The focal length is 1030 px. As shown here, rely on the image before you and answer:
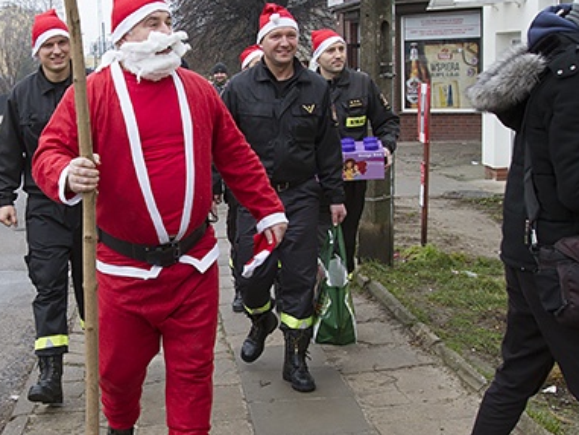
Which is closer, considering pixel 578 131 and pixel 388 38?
pixel 578 131

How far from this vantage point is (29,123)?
5.96 metres

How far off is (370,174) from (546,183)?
412 cm

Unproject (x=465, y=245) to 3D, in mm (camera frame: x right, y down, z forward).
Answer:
(1796, 296, 11085)

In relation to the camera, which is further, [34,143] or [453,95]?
[453,95]

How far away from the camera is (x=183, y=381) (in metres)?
4.13

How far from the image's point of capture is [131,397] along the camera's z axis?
454 cm

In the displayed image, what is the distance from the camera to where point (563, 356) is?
3.54 metres

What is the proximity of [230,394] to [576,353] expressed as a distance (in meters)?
2.66

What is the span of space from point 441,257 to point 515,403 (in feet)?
18.4

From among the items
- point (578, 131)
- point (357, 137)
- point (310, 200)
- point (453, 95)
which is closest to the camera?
point (578, 131)

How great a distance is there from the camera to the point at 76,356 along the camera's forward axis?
22.2 ft

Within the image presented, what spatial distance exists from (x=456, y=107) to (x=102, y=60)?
70.0 feet

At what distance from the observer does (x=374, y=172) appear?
25.1 feet

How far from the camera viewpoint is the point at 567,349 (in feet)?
11.5

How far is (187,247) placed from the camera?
4158 millimetres

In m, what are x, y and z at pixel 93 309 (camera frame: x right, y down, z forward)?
(-0.71, 0.33, 3.71)

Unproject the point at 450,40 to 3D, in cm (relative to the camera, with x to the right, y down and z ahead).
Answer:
(353, -394, 2395)

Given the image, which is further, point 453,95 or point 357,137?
point 453,95

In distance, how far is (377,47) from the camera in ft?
30.3

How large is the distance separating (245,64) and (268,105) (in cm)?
189

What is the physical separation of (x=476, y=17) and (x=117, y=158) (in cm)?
2060

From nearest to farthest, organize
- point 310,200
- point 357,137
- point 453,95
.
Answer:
point 310,200 → point 357,137 → point 453,95
